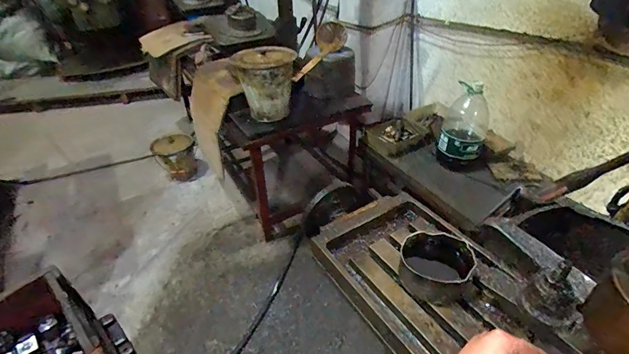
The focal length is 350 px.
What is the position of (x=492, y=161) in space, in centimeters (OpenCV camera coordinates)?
(77.4, -6.6, 150.2)

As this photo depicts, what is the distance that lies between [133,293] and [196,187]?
0.865 meters

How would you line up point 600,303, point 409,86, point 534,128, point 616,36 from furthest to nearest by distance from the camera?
1. point 409,86
2. point 534,128
3. point 616,36
4. point 600,303

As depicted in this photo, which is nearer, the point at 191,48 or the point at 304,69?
the point at 304,69

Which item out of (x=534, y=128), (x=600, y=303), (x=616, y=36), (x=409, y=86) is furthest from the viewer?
(x=409, y=86)

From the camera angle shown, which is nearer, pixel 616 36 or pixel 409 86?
pixel 616 36

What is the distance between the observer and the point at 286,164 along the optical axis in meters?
2.117

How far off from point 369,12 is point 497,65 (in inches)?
30.24

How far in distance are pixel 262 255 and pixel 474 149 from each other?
3.671 feet

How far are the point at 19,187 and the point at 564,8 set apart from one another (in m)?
3.007

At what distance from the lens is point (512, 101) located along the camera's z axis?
166.3 cm

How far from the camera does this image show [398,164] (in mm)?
1650

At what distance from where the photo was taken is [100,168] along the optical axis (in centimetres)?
231.9

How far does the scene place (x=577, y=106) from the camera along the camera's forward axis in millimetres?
1424

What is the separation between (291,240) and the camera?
178.7 centimetres

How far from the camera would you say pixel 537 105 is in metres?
1.573

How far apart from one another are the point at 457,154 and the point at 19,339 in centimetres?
147.5

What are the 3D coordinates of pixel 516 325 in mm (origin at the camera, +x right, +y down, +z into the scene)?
(292, 215, 501)

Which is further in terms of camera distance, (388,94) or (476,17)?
(388,94)

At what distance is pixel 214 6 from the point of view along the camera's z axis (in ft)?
7.579

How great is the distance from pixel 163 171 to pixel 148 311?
101.8 cm

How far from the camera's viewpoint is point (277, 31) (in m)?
1.726

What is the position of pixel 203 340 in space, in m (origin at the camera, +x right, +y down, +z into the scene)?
(-0.437, 0.642, 1.360)
